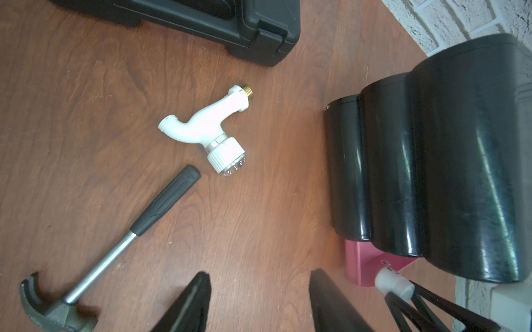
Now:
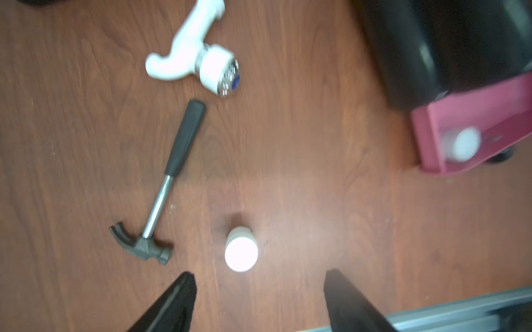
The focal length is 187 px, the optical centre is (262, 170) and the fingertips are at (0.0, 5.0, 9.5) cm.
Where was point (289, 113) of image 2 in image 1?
[265, 204]
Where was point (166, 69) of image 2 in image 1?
[180, 132]
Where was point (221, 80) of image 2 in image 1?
[229, 167]
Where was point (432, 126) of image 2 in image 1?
[357, 252]
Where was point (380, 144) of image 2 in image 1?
[320, 249]
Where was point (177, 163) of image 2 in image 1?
[149, 223]
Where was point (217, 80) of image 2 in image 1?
[225, 165]
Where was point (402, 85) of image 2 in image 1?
[345, 221]
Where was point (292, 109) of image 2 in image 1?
[269, 202]
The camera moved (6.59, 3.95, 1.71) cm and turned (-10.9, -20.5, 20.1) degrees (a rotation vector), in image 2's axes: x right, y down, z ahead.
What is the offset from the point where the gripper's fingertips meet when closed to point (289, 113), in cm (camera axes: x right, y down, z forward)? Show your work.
In image 1: (265, 204)
Lens distortion: small
With the camera's turn undone = (265, 204) rotated by (10.9, 20.5, -20.1) degrees = (340, 154)
Parallax in x = 340 - 289 = 51 px
Pixels from centre = 340 - 262 = 78 px
Depth = (focal length * move right - pixels from centre * move ahead) / parallax = (187 * 6.59 - 78 * 1.71) / 51 = (1232.33 - 133.38) / 51 = 1098.95 / 51 = 21.5 cm
Right of the camera: about 3.1 cm
Down from the camera: about -6.2 cm
Offset = (right, down, depth) - fingertips = (3.1, -6.2, 21.5) - (0.0, 5.0, 9.5) = (3.1, -11.2, 12.0) cm
If I closed now, would that point be between the fingertips? no
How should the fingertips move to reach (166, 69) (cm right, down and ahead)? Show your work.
In image 1: (180, 132)
Lens distortion: small
With the camera's turn undone = (180, 132) rotated by (10.9, 20.5, -20.1) degrees = (235, 117)
Parallax in x = 235 - 166 = 69 px
Pixels from centre = 235 - 262 = -27 px
Depth = (focal length * move right - pixels from centre * move ahead) / parallax = (187 * 6.59 - (-27) * 1.71) / 69 = (1232.33 - (-46.17)) / 69 = 1278.5 / 69 = 18.5 cm
Right of the camera: about -9.4 cm
Down from the camera: about -9.4 cm
Offset = (right, down, depth) - fingertips = (-9.4, -9.4, 18.5) - (0.0, 5.0, 9.5) = (-9.4, -14.4, 9.0) cm
If I closed now, would that point be between the fingertips? no
